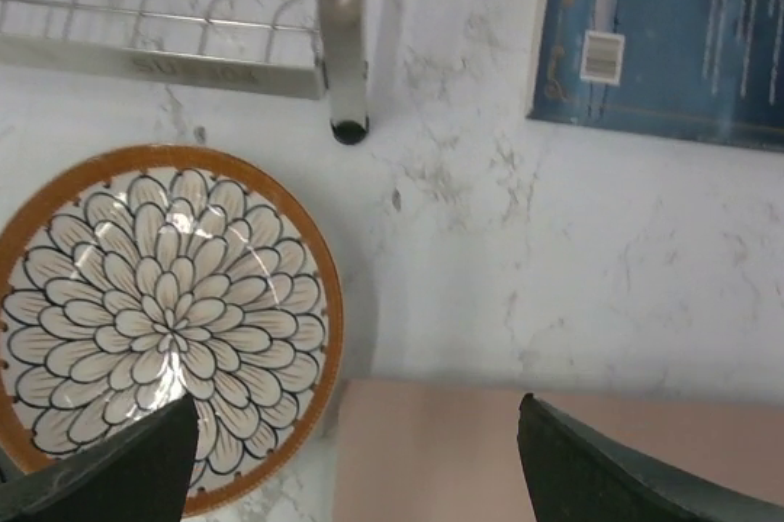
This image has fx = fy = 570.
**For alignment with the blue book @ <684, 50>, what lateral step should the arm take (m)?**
0.194 metres to the right

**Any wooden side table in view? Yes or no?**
no

